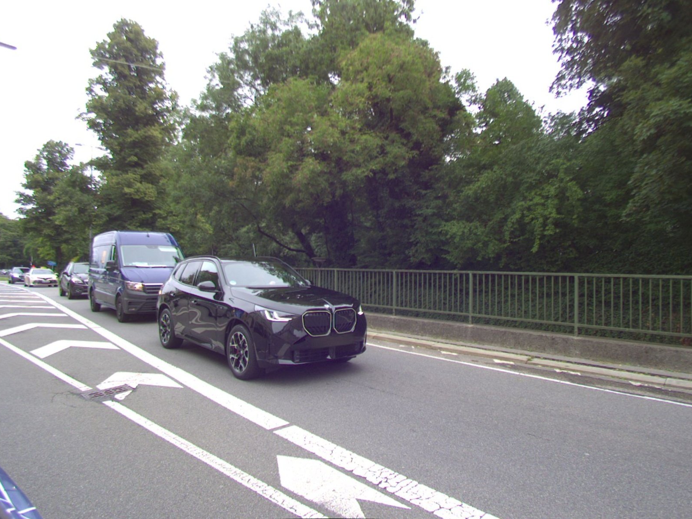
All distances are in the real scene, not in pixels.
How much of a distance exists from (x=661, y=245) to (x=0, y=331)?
16529mm

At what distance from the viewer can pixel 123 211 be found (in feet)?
108

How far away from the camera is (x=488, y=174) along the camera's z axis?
1283 cm

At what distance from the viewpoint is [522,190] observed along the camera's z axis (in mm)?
14037

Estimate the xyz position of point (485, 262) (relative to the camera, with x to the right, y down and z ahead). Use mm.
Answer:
(4697, 107, 14642)

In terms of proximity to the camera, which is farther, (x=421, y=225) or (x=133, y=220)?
(x=133, y=220)

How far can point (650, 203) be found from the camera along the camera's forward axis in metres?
9.94

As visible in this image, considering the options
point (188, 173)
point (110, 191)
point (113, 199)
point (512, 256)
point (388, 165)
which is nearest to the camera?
point (388, 165)

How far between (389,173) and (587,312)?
6856mm

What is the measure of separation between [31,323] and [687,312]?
1706cm

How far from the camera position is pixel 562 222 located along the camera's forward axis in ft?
41.4

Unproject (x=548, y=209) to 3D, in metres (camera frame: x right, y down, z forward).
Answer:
(5.24, -1.26, 11.32)

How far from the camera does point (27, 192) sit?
1951 inches

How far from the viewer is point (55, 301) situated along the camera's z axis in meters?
18.9

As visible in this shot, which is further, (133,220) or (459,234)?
(133,220)

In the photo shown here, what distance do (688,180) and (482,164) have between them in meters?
7.22

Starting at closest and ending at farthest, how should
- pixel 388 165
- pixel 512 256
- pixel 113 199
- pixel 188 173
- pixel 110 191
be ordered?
pixel 388 165, pixel 512 256, pixel 188 173, pixel 113 199, pixel 110 191

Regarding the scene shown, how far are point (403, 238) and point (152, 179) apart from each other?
27367mm

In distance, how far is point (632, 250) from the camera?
38.8ft

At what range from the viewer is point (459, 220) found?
14.8 metres

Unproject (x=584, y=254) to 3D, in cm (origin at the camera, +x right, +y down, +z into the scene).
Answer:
(682, -14, 1254)

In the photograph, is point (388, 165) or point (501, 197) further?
point (501, 197)

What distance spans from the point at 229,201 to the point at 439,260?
1115cm
